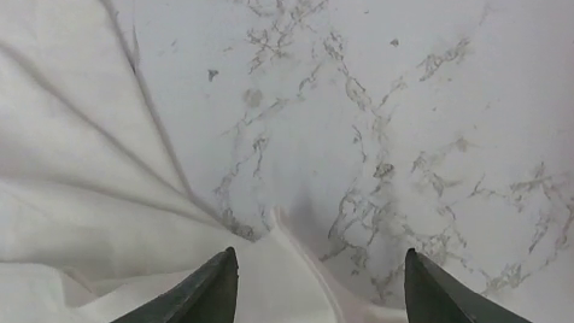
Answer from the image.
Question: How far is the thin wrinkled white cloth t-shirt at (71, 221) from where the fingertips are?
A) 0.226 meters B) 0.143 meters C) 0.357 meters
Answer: A

